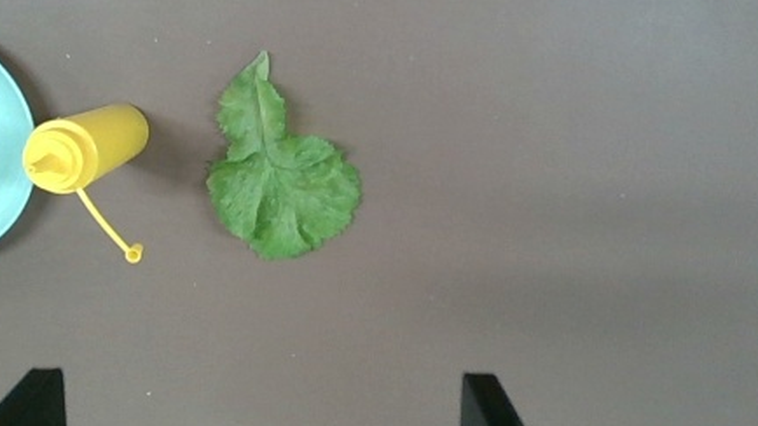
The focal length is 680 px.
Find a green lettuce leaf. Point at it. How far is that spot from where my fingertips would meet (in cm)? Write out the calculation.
Where the fingertips would meet: pixel (268, 388), depth ~ 16.4 cm
Green lettuce leaf: pixel (280, 178), depth ~ 55.8 cm
Ahead = object depth - fingertip depth = 55.8 - 16.4 = 39.4 cm
Right of the fingertips ~ -1.6 cm
Down from the fingertips ~ -3.0 cm
Straight-line distance = sqrt(ahead**2 + right**2 + down**2) = sqrt(39.4**2 + (-1.6)**2 + (-3.0)**2) = 39.5 cm
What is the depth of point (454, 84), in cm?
55.4
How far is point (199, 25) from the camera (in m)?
0.549
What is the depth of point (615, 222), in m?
0.570
